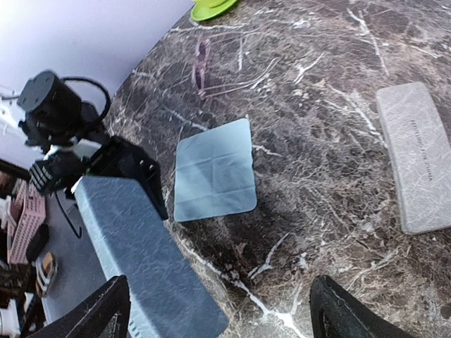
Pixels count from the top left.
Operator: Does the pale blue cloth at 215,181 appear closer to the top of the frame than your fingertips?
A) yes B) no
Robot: A
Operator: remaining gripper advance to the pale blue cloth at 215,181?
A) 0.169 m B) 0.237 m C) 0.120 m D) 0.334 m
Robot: B
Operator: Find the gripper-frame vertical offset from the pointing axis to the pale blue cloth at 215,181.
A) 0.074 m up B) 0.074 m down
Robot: B
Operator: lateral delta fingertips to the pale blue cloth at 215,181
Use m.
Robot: 0.007 m to the left
